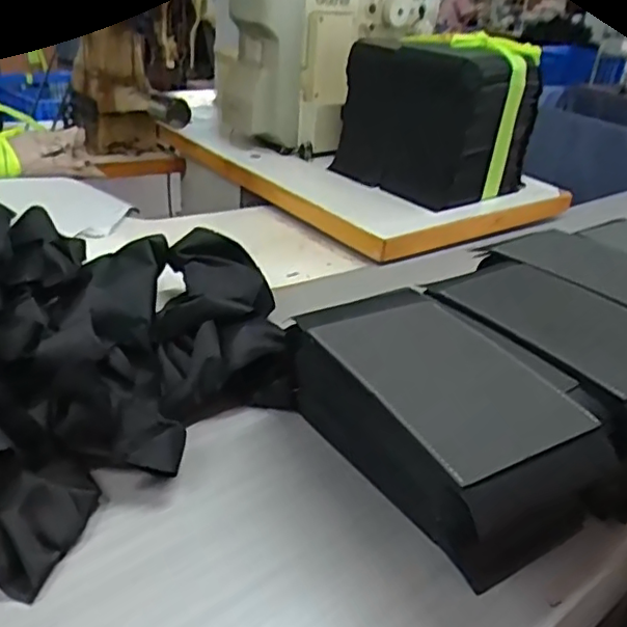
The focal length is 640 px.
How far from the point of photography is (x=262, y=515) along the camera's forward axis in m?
0.600

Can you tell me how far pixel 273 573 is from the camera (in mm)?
548

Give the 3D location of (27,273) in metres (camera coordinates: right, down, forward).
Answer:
(-0.349, -0.049, 0.782)

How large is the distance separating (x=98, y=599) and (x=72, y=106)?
53.55 inches

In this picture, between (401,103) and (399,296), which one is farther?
(401,103)

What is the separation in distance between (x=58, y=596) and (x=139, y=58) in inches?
49.89

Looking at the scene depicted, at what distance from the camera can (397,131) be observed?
1264mm

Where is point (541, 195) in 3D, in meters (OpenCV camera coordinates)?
(0.472, -0.244, 1.326)

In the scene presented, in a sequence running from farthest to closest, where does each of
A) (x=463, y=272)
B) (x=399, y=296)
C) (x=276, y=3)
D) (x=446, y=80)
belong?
1. (x=276, y=3)
2. (x=446, y=80)
3. (x=463, y=272)
4. (x=399, y=296)

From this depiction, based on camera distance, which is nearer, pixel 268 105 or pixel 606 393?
pixel 606 393

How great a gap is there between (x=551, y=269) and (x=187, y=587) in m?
0.515

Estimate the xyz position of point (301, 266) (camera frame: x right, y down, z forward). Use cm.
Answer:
(-2.1, -8.2, 110.6)

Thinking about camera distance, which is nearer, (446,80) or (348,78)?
(446,80)

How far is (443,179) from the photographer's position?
119.8 centimetres

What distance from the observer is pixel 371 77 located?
126.8 cm

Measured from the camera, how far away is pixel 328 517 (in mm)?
603

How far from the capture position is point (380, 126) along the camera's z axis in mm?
1295

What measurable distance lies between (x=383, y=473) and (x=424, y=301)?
17.8 cm

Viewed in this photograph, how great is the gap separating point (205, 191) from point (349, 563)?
116.1 cm

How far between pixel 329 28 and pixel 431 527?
1.096 meters

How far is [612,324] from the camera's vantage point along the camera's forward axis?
0.693 meters

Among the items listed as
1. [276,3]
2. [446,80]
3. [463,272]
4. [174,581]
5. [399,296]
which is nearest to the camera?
[174,581]

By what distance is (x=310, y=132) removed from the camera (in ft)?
4.656
